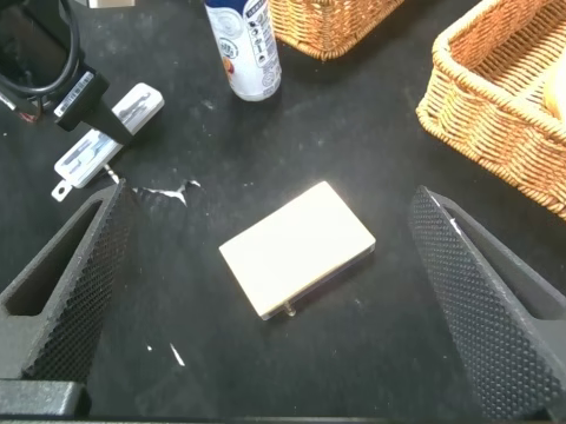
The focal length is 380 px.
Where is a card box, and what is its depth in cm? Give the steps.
Position in the image: (297, 247)
Opposite edges: (243, 289), (355, 217)
Size in pixels = sqrt((355 - 243)^2 + (289 - 217)^2) = 133 px
Real size ≈ 9.6 cm
Depth = focal length * real size / size in pixels = 380 * 9.6 / 133 = 27.4 cm
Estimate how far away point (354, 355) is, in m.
0.252
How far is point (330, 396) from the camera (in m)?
0.245
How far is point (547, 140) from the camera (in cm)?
23.2
